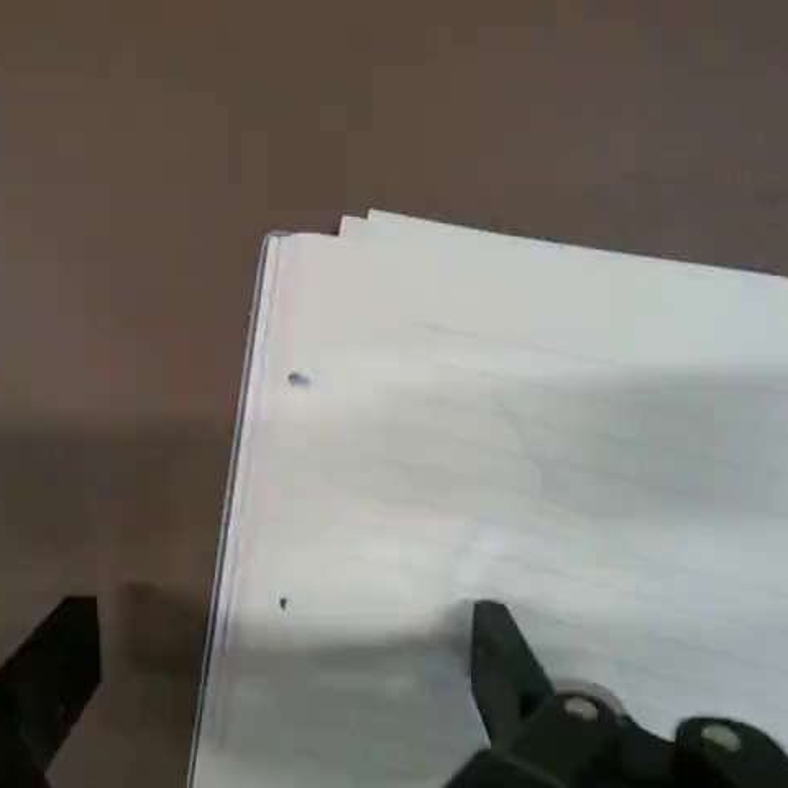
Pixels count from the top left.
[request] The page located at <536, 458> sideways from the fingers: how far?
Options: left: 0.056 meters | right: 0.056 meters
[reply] right: 0.056 meters
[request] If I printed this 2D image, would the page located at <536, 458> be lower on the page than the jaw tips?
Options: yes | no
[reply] no
